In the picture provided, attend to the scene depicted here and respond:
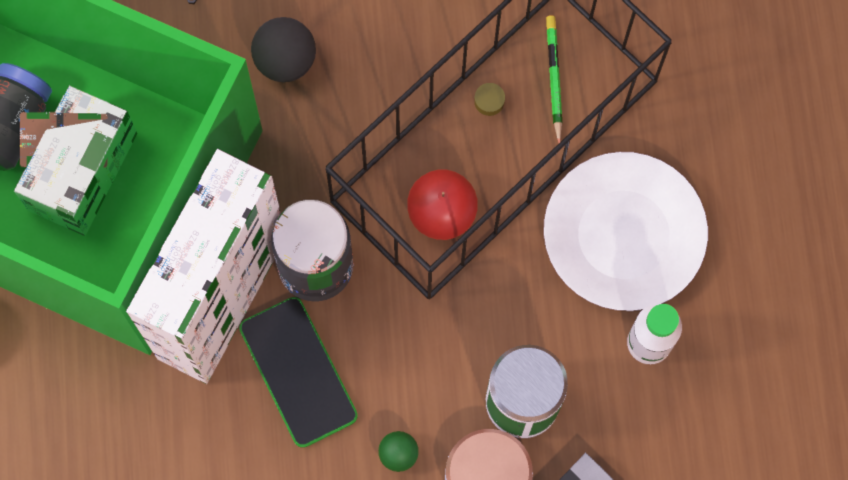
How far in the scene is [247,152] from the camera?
201.6cm

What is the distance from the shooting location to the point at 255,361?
6.481 feet

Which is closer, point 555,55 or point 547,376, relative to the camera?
point 547,376

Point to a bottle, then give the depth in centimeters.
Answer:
(654, 333), 188.6 centimeters

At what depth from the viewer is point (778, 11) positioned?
208.0cm

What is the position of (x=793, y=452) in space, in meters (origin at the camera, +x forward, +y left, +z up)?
(1.964, -0.367, -0.211)

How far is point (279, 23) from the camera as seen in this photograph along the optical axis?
200.8cm

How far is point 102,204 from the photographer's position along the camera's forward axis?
2.019m

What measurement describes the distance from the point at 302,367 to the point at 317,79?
30.6 cm

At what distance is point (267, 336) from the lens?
1981 mm

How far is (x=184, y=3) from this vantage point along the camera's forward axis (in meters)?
2.077

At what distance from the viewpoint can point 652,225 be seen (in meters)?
2.017

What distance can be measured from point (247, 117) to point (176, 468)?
354 mm

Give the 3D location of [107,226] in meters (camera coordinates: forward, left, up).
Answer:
(2.013, 0.323, 0.014)

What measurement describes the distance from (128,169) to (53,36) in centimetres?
15.5

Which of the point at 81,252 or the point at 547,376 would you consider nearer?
the point at 547,376

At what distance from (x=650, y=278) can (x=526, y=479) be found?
0.808 feet

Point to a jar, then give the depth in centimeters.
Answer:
[312, 250], 188.2 centimeters
